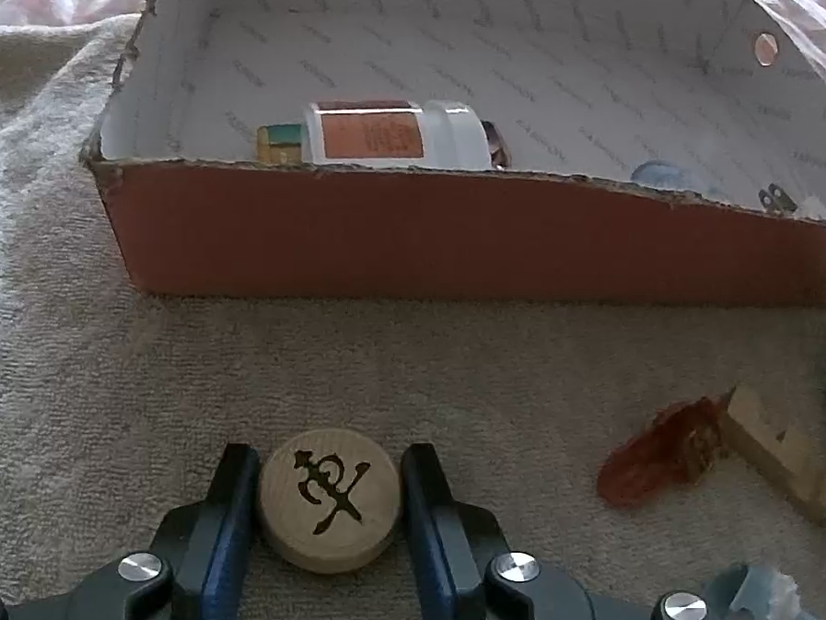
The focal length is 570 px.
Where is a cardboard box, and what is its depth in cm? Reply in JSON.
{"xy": [590, 14], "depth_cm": 23.2}
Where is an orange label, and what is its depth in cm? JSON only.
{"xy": [366, 130], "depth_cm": 12.7}
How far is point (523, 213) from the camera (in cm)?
11.8
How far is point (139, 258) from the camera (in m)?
0.133
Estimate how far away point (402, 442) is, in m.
0.130
